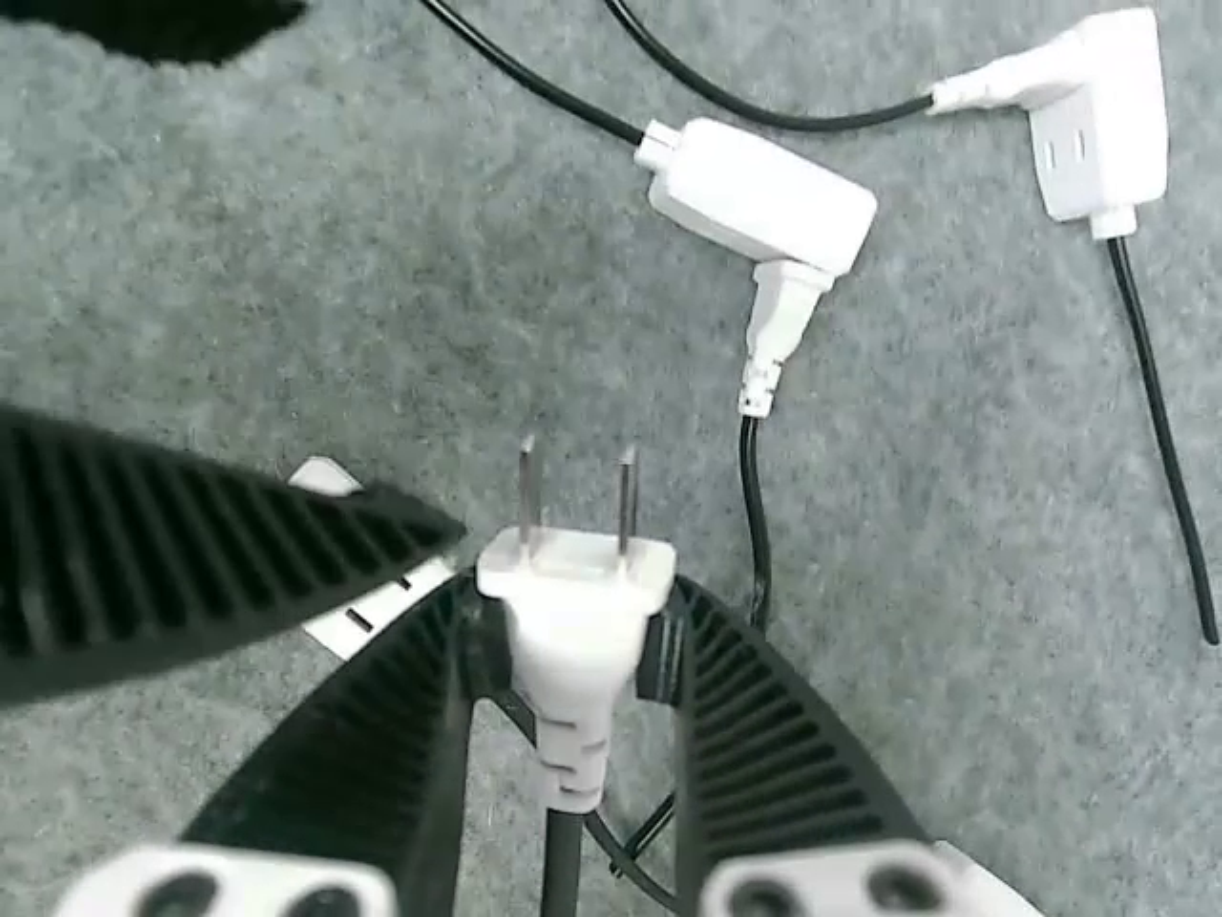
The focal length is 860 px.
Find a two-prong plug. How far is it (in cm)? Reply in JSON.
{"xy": [575, 583], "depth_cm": 12.2}
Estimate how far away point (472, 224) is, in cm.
21.0
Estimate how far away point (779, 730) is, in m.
0.10
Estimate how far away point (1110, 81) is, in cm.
22.7
